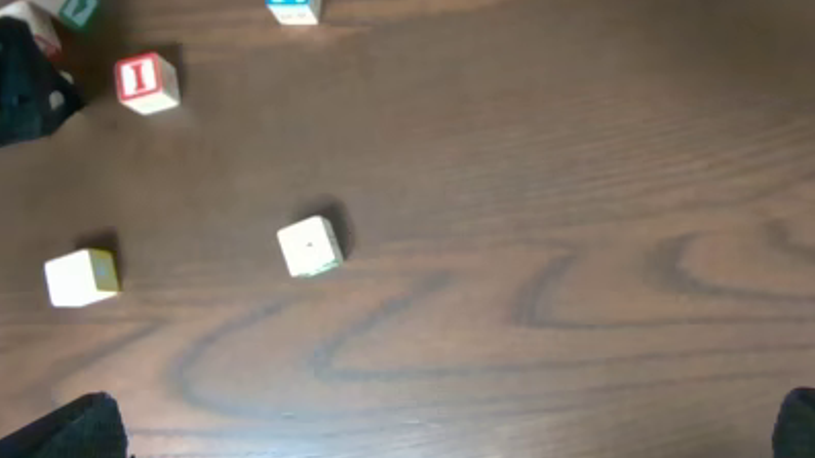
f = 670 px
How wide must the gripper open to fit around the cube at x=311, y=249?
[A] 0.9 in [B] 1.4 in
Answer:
B
